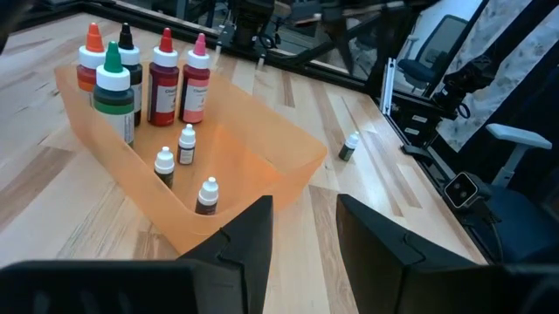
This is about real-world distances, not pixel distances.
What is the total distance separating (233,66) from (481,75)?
0.660 meters

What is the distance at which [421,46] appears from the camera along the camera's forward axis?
141.46 inches

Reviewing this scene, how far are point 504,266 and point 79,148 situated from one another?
0.372m

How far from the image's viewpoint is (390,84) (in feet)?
2.406

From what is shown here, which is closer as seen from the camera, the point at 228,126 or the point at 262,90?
the point at 228,126

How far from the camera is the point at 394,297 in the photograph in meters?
0.062

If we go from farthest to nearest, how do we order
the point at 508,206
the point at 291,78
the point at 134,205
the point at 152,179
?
the point at 508,206
the point at 291,78
the point at 134,205
the point at 152,179

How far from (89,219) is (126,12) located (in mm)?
640

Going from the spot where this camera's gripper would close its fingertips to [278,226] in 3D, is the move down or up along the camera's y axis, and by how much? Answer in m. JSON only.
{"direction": "down", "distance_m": 0.052}

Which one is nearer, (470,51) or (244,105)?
(244,105)

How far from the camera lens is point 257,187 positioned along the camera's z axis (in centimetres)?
34.6

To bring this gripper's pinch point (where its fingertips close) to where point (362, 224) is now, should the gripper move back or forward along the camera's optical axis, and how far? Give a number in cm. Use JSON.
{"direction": "back", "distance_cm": 3.1}

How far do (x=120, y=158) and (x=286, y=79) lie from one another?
508mm

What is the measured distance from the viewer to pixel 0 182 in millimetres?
248

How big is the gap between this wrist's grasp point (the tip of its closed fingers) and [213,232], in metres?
0.129

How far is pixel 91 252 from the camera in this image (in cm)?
22.3

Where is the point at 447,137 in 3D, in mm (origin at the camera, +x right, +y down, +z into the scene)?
(1659, -226, 2803)

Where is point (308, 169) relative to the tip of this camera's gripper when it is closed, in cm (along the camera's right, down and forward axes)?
(2.0, -0.8, 20.3)

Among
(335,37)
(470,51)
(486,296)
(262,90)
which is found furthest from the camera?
(470,51)

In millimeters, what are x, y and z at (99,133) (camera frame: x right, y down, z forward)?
(-176, -25, 271)

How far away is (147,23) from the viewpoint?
26.72 inches

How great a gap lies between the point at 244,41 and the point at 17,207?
590mm

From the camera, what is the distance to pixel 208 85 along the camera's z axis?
1.295ft

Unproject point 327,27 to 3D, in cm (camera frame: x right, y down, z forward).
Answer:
(5.9, -16.8, 35.6)

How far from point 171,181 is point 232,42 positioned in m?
0.534

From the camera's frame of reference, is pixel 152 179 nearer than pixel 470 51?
Yes

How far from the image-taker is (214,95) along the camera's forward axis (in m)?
0.423
